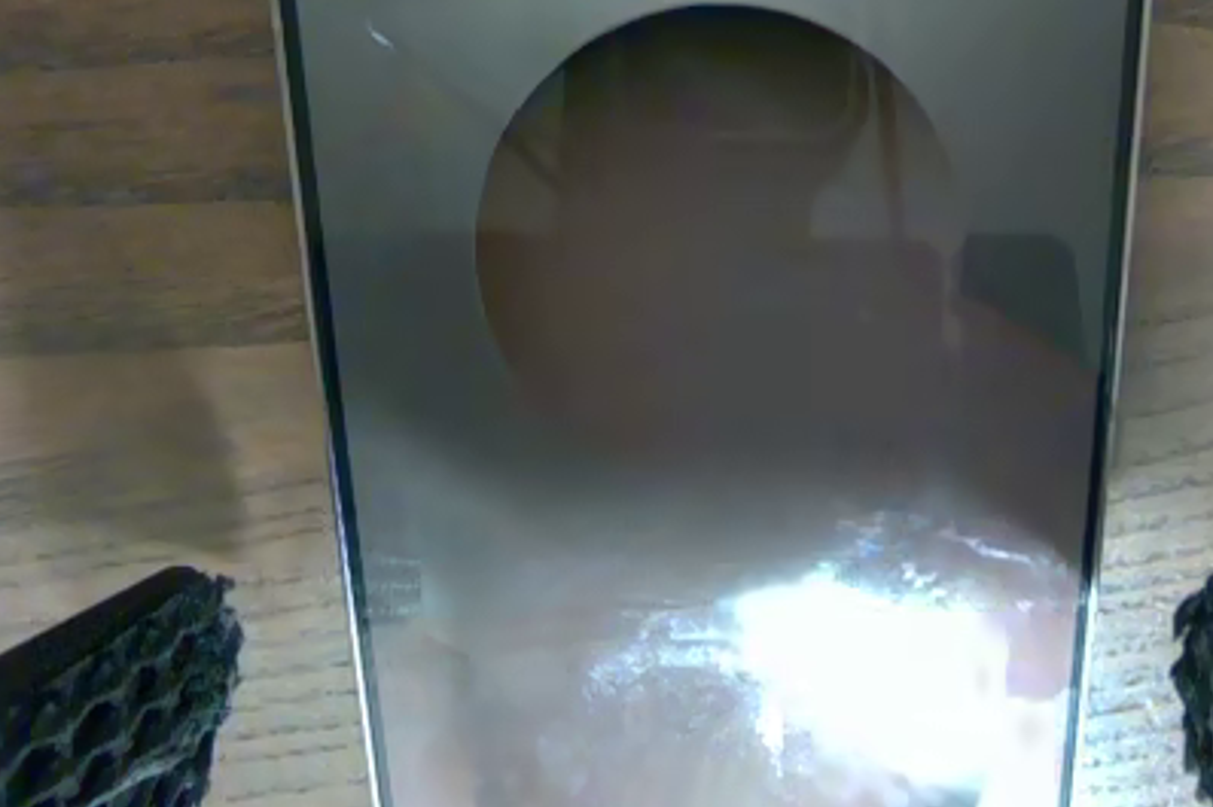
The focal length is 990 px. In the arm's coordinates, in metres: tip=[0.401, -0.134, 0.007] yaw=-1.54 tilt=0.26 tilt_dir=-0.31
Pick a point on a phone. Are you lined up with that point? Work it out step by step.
Phone: at (714, 723)
Spot straight below the gripper: (701, 575)
Offset right in the image ≈ 0.001 m
Offset up in the image ≈ -0.018 m
Image right, in the arm's axes = (cos(yaw), sin(yaw)) = (cos(-1.54), sin(-1.54)) = (0.031, -1.000)
Image up, in the arm's axes = (-sin(yaw), cos(yaw)) = (1.000, 0.031)
Move = offset right · image right + offset up · image up = 0.001 · (0.031, -1.000) + (-0.018) · (1.000, 0.031) = (-0.018, -0.002) m
New position = tip + move = (0.401, -0.134) + (-0.018, -0.002) = (0.383, -0.136) m
Distance to move = √((-0.018)² + (-0.002)²) = 0.018 m
Lined up (within 0.02 m)? 0.018 < 0.02, so yes
